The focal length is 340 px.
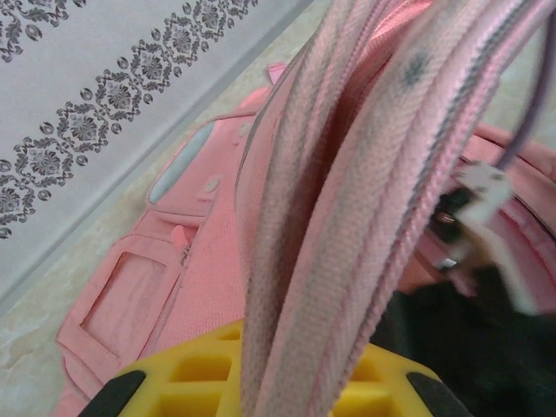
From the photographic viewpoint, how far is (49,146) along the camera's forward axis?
15.42 inches

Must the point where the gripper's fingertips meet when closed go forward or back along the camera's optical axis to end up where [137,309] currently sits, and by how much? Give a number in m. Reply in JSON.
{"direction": "forward", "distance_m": 0.203}

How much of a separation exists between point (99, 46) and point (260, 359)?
1.450 ft

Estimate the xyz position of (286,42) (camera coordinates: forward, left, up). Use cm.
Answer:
(52.8, -2.2, 26.3)

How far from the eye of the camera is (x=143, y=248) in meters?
0.327

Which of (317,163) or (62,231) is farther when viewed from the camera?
(62,231)

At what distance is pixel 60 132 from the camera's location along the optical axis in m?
0.395

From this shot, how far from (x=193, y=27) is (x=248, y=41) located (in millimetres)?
109

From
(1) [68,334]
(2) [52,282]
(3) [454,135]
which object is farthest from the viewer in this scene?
(2) [52,282]

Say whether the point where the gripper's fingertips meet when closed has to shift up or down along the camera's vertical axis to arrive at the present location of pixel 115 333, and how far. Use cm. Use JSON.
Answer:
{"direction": "down", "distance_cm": 7.1}

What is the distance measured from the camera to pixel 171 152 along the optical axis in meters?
0.452

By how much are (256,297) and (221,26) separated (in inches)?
21.19

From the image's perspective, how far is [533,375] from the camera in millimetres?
98

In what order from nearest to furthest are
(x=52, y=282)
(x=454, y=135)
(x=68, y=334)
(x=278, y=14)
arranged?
(x=454, y=135), (x=68, y=334), (x=52, y=282), (x=278, y=14)

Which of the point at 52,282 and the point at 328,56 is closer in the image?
the point at 328,56

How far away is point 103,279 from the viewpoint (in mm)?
330

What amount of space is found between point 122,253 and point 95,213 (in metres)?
0.140

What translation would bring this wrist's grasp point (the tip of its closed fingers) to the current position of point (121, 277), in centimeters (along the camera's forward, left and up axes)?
(23.3, 14.6, -2.9)

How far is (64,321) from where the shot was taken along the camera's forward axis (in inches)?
12.62

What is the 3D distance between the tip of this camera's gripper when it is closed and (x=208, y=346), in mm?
25

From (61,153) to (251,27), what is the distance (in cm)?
34.5

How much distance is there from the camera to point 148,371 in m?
0.064

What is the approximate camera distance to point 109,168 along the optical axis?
45.9 cm

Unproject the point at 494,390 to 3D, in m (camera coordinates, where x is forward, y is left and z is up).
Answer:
(0.102, -0.067, -0.054)

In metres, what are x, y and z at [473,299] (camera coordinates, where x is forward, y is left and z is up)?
(0.120, -0.071, -0.031)

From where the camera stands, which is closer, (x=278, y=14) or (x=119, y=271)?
(x=119, y=271)
